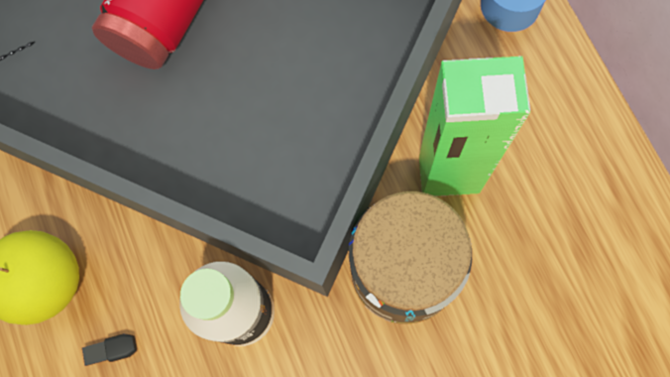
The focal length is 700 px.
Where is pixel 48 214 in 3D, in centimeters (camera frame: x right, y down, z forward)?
(-23.3, 2.1, 58.3)

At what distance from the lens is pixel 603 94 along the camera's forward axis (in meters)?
0.59

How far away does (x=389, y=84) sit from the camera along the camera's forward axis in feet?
1.96

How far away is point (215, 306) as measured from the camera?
42.9 centimetres

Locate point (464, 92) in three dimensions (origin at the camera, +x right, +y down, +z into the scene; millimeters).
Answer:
(74, -55, 396)

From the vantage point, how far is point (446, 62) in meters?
0.40

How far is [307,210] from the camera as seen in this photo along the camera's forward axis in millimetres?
572

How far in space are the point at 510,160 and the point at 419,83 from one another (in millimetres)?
101

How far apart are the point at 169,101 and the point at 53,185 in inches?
4.59

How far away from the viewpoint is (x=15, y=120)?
0.60 m

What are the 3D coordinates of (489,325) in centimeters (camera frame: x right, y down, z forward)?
(12.0, 10.7, 54.5)

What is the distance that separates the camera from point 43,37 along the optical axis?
2.039 feet

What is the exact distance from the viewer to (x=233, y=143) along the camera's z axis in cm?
58.9

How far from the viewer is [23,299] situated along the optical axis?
0.51 m

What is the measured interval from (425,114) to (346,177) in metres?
0.09
